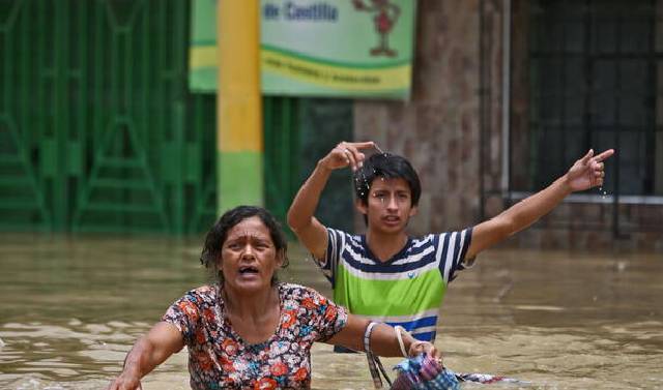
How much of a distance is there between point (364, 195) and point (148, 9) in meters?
15.6

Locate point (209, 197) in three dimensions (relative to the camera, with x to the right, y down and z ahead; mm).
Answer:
(-1116, 19, 27919)

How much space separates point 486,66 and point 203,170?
3.13 meters

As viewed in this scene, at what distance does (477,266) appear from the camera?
910 inches

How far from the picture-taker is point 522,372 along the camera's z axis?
14.4 m

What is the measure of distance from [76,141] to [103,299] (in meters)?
9.16

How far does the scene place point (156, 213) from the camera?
92.6ft

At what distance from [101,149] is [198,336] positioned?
18.6 m

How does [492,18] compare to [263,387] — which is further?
[492,18]

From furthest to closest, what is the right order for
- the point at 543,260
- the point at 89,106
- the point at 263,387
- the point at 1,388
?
the point at 89,106 > the point at 543,260 > the point at 1,388 > the point at 263,387

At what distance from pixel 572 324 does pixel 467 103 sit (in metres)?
8.89

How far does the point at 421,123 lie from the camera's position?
26612 mm

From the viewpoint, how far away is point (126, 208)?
2840cm

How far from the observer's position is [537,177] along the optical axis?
26729 millimetres

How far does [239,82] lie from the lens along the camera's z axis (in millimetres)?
25496

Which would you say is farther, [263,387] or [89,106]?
[89,106]

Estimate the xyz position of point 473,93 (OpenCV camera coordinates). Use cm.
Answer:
(123, -88, 2633)

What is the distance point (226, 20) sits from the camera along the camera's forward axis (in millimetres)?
25114

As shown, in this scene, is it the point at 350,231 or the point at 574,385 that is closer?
the point at 574,385

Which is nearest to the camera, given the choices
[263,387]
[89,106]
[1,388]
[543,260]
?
[263,387]

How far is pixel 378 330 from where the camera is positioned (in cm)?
1021

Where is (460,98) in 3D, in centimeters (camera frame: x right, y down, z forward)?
(112, -84, 2644)

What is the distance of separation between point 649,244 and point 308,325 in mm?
15435
